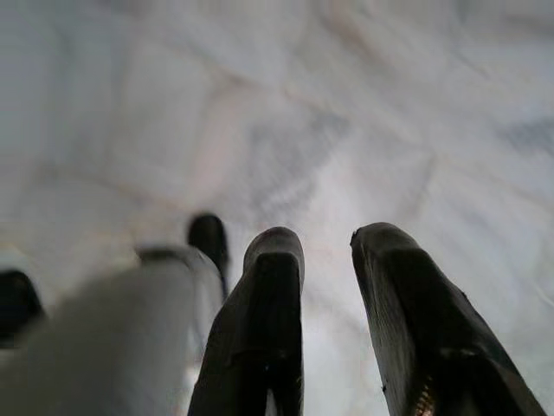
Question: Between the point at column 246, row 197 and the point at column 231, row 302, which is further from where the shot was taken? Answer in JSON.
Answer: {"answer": "point at column 246, row 197"}

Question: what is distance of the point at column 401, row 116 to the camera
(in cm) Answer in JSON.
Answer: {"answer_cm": 66.8}

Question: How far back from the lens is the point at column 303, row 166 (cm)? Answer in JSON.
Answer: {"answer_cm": 64.3}

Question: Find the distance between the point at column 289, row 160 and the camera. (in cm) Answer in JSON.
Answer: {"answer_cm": 64.0}

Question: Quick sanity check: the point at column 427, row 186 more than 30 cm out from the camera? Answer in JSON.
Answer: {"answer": true}

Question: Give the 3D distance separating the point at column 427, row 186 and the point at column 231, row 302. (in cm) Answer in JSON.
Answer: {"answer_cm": 67.4}

